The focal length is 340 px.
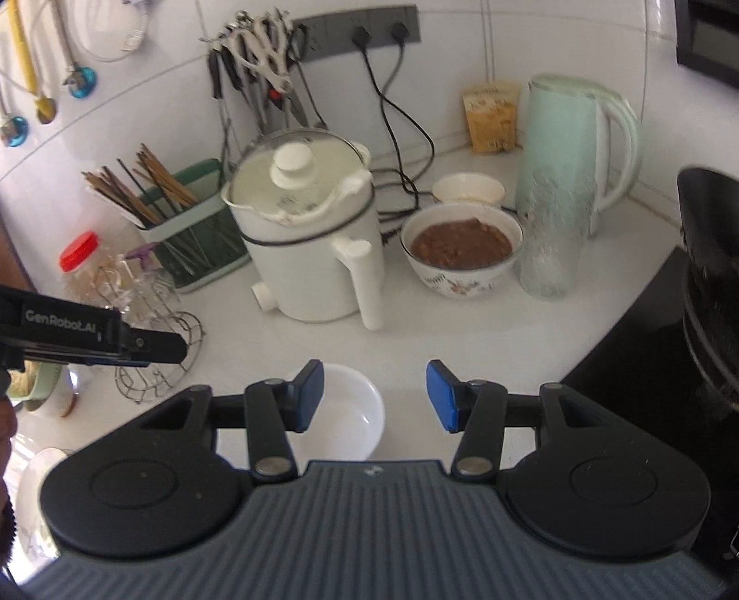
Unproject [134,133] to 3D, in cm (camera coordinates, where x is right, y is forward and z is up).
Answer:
(-40.9, 43.3, 25.5)

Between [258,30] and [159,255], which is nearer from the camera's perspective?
[258,30]

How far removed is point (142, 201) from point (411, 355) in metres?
0.455

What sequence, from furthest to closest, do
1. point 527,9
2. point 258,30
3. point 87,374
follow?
point 527,9 > point 87,374 > point 258,30

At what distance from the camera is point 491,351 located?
36.5 cm

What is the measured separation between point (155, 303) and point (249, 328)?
0.138 metres

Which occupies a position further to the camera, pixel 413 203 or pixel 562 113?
pixel 413 203

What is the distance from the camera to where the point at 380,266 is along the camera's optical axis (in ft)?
1.464

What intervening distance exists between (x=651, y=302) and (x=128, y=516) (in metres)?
0.524

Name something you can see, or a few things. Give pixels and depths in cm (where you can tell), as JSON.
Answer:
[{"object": "mint kettle", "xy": [573, 147], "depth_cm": 39.0}, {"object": "wok", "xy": [707, 295]}, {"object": "small white bowl", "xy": [469, 188], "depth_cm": 53.1}, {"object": "white electric cooker", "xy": [310, 231], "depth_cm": 34.2}, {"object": "clear glass", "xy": [554, 240]}]

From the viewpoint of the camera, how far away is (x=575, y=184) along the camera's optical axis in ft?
1.051

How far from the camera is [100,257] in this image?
1.419ft

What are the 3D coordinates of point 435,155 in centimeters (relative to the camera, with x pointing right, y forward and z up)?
(14.5, 77.1, 30.6)

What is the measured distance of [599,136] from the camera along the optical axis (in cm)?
36.5

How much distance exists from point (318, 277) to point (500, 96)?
650 millimetres

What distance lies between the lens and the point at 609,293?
39.2cm

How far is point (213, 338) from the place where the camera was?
0.443 metres

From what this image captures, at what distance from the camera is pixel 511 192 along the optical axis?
62.0cm
